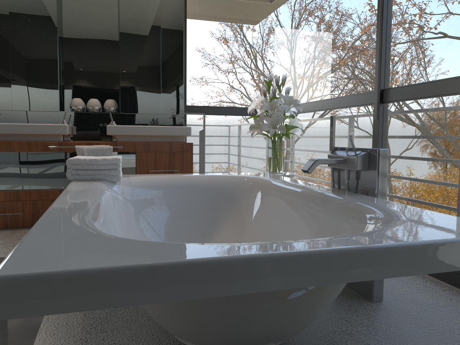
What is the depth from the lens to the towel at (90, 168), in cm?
244.5
